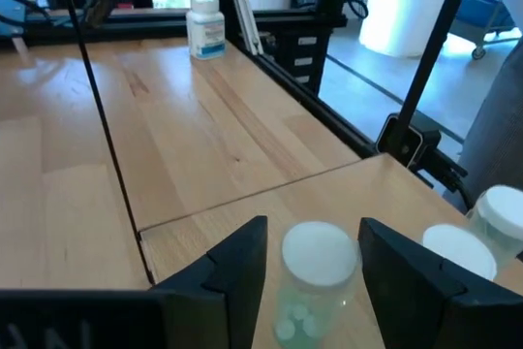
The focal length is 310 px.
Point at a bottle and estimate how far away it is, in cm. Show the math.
Position in the image: (204, 17)
Edge pixels: (186, 30), (224, 28)
Span in pixels = sqrt((224 - 186)^2 + (30 - 28)^2) = 38 px
Physical span ≈ 5.5 cm
Depth = focal length * physical span / span in pixels = 310 * 5.5 / 38 = 44.9 cm
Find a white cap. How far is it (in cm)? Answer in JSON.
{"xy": [508, 207], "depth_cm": 13.6}
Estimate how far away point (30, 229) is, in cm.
22.2
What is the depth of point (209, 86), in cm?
41.7
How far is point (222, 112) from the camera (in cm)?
37.1
